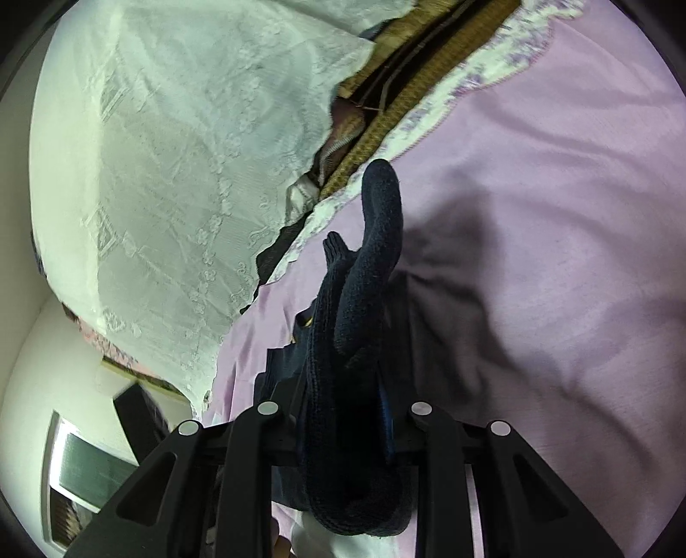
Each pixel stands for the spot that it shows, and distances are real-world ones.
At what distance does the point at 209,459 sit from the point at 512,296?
5.76 inches

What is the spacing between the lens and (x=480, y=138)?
0.474ft

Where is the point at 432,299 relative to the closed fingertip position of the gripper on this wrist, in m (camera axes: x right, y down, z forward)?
(0.055, -0.031, 0.035)

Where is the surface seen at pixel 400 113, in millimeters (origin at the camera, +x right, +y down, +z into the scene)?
(86, -279, 341)

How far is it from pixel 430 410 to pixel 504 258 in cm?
9.8

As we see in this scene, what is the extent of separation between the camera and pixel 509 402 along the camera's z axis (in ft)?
0.313

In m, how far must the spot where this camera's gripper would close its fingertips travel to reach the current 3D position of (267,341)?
0.346

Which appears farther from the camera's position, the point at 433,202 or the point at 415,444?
the point at 433,202

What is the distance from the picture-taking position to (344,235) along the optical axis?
0.286 meters

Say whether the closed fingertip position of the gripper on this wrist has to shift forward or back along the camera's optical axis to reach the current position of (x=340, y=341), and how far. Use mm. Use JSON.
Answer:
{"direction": "back", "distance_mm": 33}

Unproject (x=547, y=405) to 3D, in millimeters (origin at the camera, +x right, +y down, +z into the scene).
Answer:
(85, 48, 79)

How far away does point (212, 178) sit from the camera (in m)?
0.460

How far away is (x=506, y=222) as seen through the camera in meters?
0.130

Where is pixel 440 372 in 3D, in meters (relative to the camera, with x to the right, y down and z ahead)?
(0.053, 0.046, 0.137)

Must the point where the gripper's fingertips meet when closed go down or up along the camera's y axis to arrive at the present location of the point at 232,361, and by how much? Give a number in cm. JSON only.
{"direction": "down", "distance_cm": 12.8}

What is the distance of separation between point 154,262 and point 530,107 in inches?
32.90

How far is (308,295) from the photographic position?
342mm

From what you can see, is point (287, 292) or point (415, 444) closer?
point (415, 444)

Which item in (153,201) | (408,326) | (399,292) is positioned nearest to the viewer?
(408,326)

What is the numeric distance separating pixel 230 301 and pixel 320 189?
445 millimetres

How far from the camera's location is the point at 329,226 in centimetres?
31.9

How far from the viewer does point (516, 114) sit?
0.119 meters

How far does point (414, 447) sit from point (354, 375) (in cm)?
3.6

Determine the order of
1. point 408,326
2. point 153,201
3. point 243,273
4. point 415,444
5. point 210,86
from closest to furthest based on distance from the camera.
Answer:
point 415,444 < point 408,326 < point 210,86 < point 153,201 < point 243,273

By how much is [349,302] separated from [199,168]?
1.713 feet

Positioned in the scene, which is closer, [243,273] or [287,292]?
[287,292]

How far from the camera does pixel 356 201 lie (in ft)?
0.891
